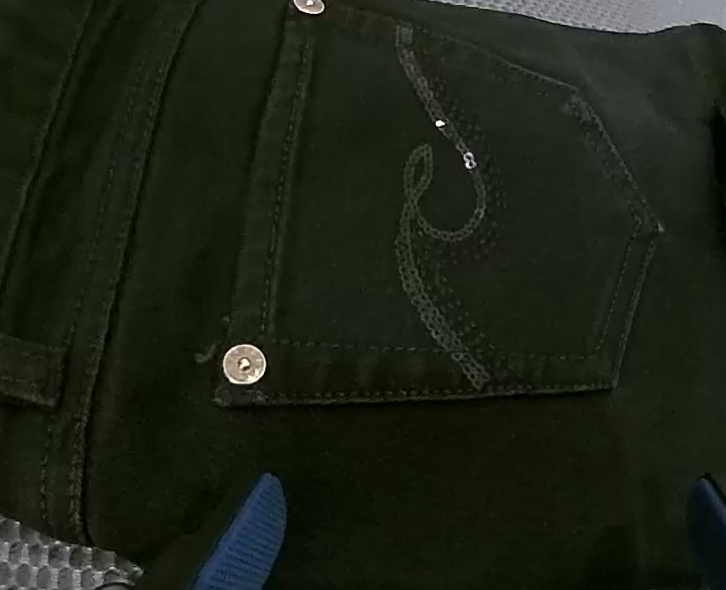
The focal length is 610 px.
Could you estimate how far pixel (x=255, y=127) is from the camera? 16.3 centimeters.
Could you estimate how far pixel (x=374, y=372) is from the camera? 14.6 centimeters.
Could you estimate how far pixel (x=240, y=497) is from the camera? 11.4 centimeters.
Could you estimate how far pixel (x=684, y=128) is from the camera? 21.3 centimeters.
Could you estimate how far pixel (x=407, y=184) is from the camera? 16.8 centimeters.
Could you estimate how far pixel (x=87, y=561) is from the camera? 11.7 centimeters.
